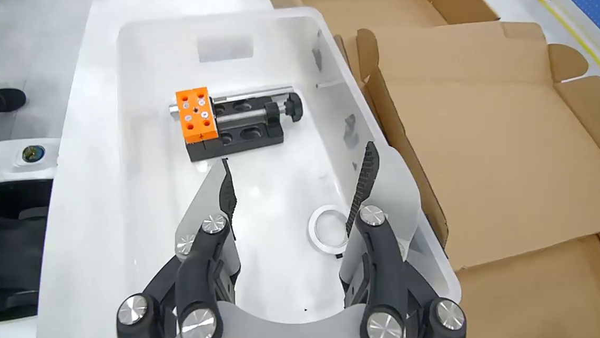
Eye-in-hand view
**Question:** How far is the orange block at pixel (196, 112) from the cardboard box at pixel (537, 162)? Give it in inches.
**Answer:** 14.7 inches.

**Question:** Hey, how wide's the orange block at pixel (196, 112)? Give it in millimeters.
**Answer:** 31 millimeters.

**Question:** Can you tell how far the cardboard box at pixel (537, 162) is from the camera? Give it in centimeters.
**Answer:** 26.9 centimeters.

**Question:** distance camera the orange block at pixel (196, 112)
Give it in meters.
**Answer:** 0.251 meters.

